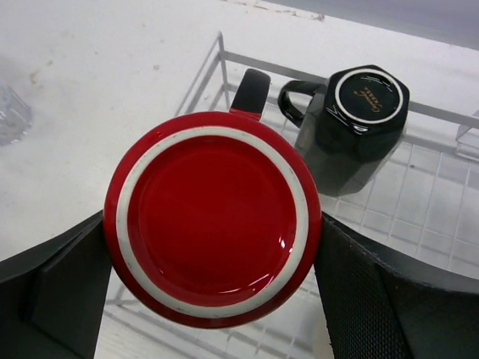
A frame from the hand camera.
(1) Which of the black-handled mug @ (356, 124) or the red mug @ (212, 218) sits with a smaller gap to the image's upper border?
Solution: The black-handled mug
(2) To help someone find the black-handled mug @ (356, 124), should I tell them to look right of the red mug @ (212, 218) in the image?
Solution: Yes
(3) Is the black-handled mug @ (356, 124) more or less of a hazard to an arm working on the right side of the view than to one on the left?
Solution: More
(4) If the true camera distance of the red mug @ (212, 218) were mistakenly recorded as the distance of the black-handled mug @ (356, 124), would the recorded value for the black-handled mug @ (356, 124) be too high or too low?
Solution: Too low
